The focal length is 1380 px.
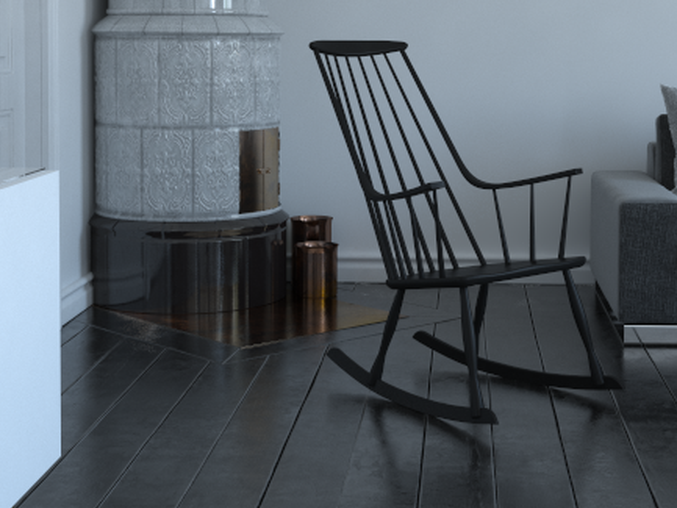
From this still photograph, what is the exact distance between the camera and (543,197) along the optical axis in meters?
5.63

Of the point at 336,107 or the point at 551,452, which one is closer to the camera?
the point at 551,452

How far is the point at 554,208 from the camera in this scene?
18.5 feet

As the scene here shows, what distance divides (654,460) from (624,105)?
2.49 metres

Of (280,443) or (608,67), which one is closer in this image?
(280,443)

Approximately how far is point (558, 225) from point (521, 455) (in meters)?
2.37

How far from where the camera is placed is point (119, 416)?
3.79 meters

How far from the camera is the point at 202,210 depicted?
5.09 meters

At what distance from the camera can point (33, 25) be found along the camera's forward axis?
4.63 m

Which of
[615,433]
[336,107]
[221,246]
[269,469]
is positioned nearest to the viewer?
[269,469]

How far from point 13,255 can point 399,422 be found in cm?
135

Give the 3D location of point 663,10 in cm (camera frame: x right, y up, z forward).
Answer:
(132, 99, 547)

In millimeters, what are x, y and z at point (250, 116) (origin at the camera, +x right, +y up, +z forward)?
(-324, 513, 5136)

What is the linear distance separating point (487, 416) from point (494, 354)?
3.00 feet

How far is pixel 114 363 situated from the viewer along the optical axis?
4388 millimetres

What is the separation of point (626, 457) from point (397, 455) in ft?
1.82

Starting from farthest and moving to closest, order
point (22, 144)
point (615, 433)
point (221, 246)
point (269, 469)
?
point (221, 246) → point (22, 144) → point (615, 433) → point (269, 469)

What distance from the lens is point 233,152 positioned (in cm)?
511

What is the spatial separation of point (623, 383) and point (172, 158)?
1894 millimetres

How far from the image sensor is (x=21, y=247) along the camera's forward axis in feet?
8.95

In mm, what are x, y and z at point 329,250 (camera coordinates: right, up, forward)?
(-33, 16, 5379)

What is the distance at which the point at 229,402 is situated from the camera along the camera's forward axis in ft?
12.9

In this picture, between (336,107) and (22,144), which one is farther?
(22,144)
